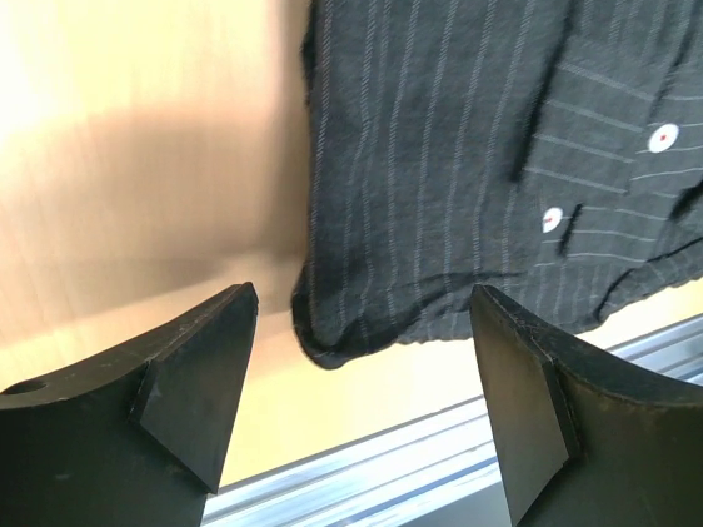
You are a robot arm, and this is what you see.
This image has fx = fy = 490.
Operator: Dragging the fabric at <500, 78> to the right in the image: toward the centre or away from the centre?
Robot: away from the centre
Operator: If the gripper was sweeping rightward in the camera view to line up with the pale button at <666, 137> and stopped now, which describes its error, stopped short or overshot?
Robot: stopped short
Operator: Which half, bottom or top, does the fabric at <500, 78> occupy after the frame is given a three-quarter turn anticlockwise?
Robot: bottom
